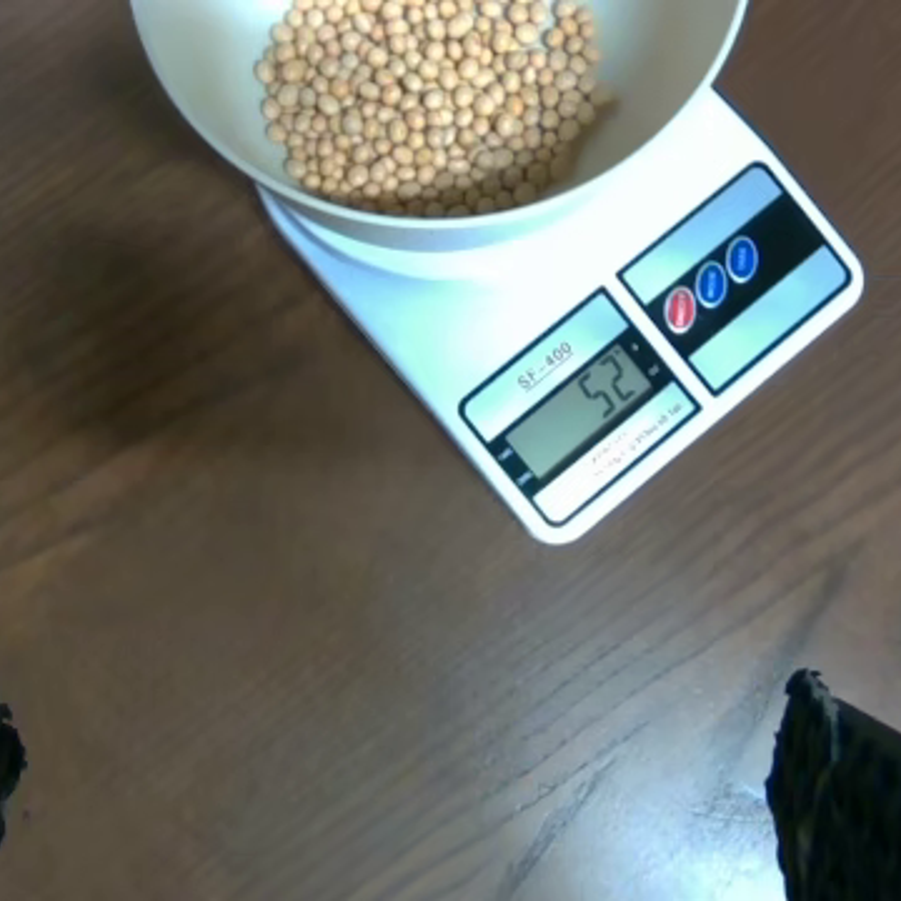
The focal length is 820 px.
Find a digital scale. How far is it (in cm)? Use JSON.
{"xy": [579, 339], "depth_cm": 28.6}
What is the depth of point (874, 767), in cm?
8.0
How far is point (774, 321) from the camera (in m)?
0.29
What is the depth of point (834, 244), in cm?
29.1
